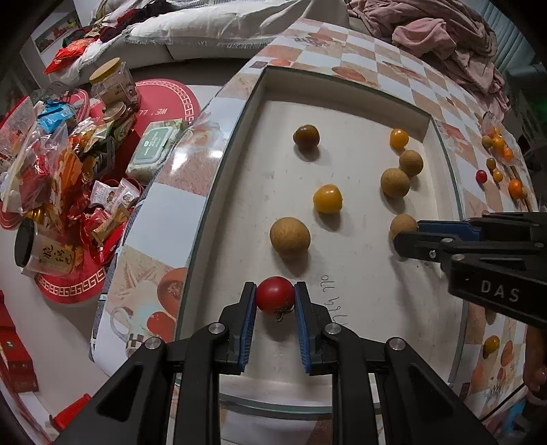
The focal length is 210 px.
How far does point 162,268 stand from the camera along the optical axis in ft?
0.469

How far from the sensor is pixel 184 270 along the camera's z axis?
5.65 inches

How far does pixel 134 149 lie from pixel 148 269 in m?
0.370

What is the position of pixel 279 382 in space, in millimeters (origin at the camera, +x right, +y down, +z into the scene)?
(2, 102, 119)

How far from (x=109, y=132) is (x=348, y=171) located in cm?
48.5

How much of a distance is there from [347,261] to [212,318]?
0.103m

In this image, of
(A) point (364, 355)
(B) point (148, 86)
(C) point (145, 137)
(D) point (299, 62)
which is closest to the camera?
(A) point (364, 355)

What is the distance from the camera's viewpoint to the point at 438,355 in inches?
4.75

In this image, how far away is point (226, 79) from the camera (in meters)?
0.974

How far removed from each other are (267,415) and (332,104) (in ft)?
0.977

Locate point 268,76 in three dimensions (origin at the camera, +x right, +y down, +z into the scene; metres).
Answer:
(-0.008, -0.172, 0.185)

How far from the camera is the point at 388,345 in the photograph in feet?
0.211

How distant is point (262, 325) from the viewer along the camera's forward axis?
132 mm

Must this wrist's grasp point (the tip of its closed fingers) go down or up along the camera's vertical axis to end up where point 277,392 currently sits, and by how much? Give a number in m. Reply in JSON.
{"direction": "down", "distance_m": 0.067}

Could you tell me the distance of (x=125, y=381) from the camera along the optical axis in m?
0.044

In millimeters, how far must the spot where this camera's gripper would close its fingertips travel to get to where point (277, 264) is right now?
20

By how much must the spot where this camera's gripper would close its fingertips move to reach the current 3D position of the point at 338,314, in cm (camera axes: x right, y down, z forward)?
(4.4, 2.1, 0.4)

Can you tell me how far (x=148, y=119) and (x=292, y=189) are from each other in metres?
0.532

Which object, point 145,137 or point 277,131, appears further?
point 145,137

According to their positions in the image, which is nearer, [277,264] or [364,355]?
[364,355]

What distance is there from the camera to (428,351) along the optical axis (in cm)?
12.7

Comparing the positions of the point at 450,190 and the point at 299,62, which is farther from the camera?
the point at 299,62

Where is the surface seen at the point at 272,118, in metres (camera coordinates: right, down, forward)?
(-0.003, -0.115, 0.189)

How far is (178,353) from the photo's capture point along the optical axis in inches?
2.63

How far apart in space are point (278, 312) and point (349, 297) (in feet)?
0.191

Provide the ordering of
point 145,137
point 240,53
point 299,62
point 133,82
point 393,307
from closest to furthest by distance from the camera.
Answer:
point 393,307 → point 299,62 → point 145,137 → point 133,82 → point 240,53

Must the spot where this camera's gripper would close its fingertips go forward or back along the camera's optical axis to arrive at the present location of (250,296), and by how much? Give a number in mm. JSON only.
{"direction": "back", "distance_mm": 27}
